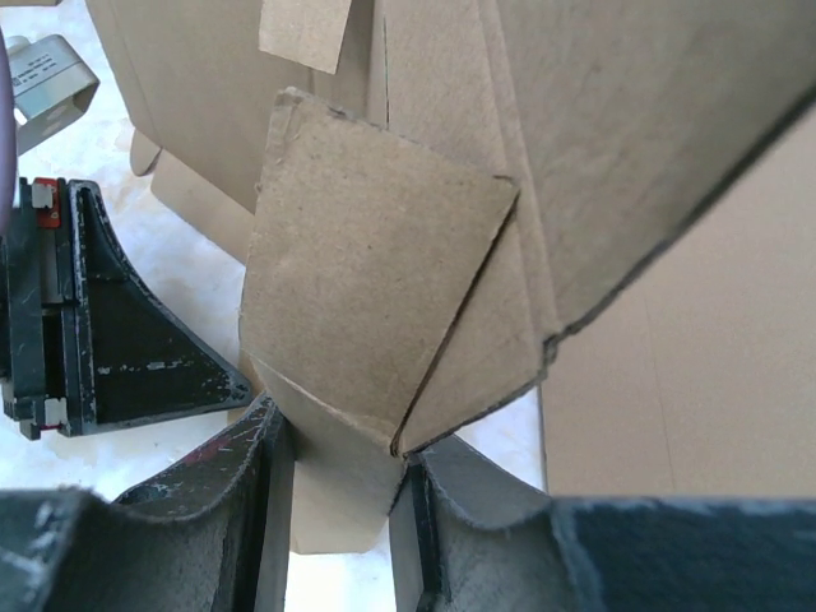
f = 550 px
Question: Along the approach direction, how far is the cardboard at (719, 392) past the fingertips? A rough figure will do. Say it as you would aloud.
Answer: six centimetres

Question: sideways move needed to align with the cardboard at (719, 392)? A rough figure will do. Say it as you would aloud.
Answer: nineteen centimetres right

